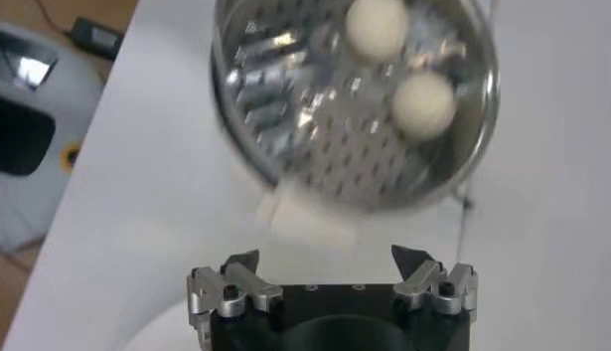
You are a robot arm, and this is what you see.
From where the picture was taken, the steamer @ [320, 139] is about 34.9 cm away.
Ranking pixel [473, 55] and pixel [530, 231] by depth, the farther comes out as pixel [530, 231].
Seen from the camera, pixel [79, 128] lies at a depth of 88.5 cm.
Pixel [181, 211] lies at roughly 44.1 cm from the camera.
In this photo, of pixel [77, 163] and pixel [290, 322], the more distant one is pixel [77, 163].
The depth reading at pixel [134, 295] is 41.1 cm.
